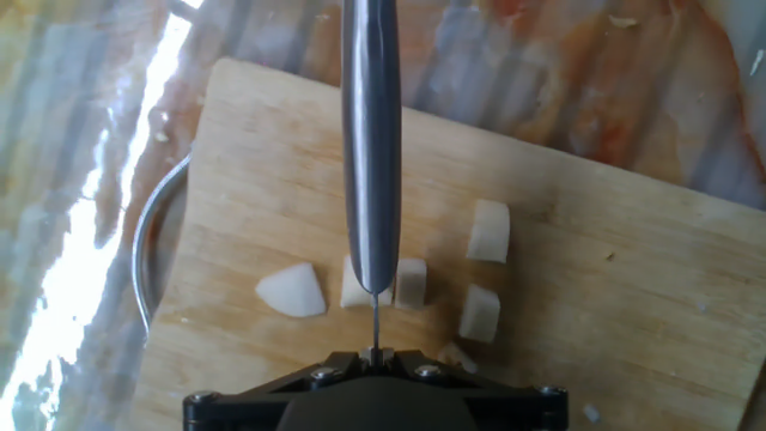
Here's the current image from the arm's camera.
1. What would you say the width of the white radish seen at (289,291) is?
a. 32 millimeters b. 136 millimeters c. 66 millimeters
a
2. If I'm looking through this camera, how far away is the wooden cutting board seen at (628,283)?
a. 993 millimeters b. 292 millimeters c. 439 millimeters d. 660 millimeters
b
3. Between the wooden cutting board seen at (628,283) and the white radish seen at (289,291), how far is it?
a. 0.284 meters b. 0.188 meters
b
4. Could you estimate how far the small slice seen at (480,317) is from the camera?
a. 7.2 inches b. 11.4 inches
b
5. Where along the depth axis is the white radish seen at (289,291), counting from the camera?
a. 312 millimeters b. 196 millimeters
a
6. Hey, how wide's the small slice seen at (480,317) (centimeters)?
1.9 centimeters
